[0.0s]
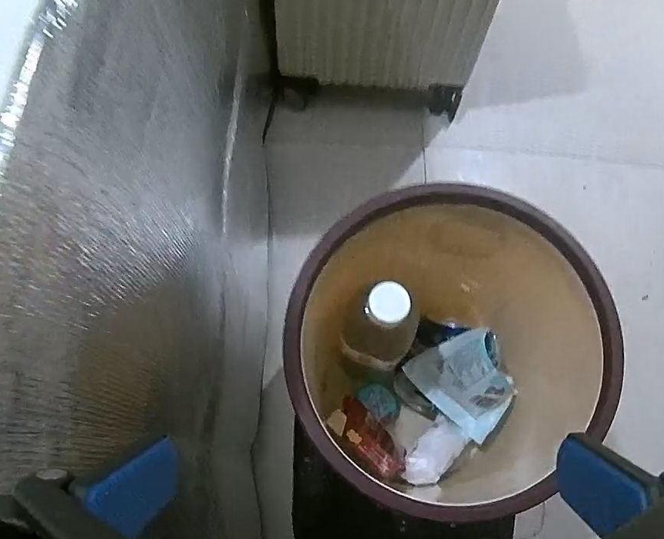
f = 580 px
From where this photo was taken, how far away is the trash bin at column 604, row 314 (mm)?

394 mm

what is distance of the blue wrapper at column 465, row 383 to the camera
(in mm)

534 mm

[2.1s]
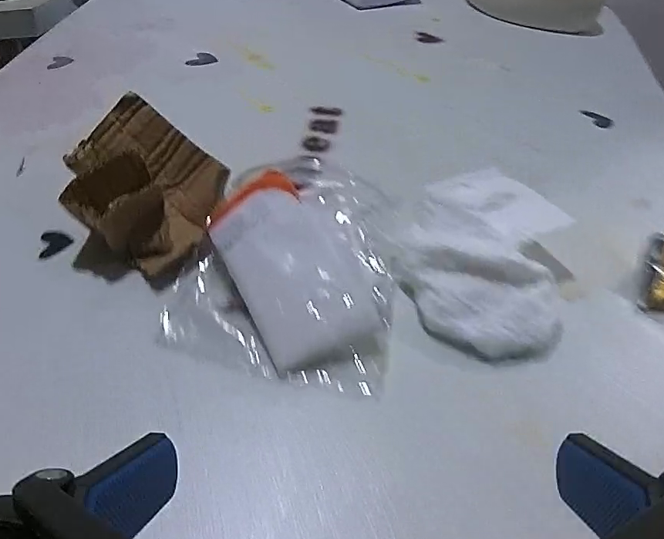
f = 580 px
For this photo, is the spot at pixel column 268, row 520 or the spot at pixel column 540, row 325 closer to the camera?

the spot at pixel column 268, row 520

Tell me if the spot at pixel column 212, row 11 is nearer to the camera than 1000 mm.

yes

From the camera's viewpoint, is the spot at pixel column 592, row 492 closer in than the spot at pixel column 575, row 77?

yes

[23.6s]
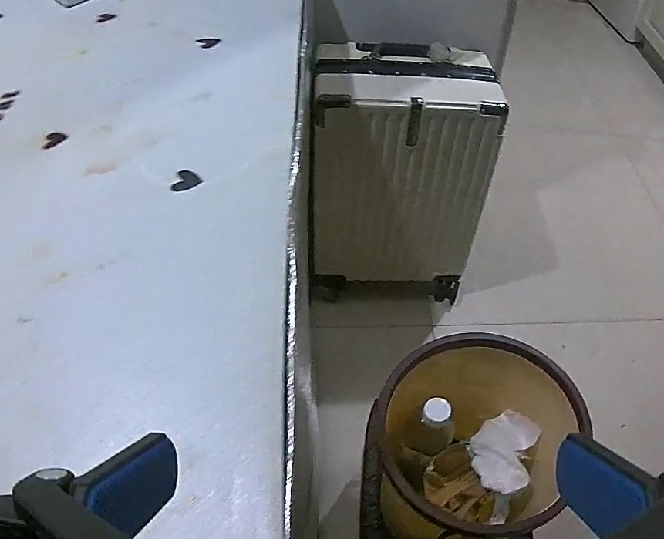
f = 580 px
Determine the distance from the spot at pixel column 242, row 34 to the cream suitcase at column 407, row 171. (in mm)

475 mm

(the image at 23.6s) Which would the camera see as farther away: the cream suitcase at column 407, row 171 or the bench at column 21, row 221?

the cream suitcase

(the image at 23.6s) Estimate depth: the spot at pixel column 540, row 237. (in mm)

1472 mm

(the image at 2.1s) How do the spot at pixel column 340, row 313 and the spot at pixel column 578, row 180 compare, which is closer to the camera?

the spot at pixel column 340, row 313

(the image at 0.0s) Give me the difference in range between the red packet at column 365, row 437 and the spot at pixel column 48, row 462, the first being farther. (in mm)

369 mm

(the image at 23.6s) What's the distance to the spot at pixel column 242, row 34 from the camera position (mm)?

659 mm

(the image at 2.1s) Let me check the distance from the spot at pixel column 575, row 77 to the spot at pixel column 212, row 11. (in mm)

399 mm

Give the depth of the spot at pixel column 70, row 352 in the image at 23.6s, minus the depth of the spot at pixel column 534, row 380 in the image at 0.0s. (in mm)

-132 mm

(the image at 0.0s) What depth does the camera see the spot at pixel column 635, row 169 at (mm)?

1028 mm

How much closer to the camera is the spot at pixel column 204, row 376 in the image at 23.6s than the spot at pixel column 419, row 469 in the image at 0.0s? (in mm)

184 mm

